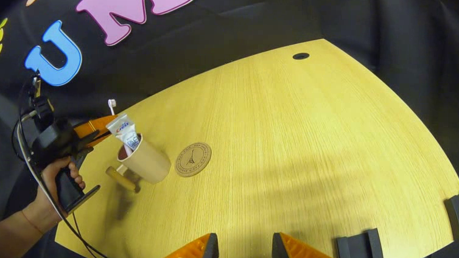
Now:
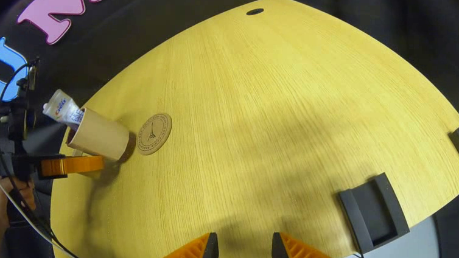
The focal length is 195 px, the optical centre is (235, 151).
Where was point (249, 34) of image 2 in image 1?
[292, 82]
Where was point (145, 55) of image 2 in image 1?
[193, 78]
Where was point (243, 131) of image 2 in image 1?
[272, 174]
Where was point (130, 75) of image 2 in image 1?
[176, 95]
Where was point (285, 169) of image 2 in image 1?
[299, 212]
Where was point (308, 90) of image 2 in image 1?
[333, 148]
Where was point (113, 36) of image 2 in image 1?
[166, 54]
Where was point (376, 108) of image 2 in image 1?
[385, 171]
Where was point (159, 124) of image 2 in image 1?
[199, 152]
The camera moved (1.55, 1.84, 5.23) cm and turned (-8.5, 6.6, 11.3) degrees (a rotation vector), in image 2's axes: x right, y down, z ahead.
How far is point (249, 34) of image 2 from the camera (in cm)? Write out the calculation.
In image 1: (292, 82)
Lens distortion: too large to triangulate
Depth ≈ 36.5 cm
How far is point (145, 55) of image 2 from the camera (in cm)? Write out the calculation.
In image 1: (193, 78)
Lens distortion: too large to triangulate
Depth ≈ 58.0 cm
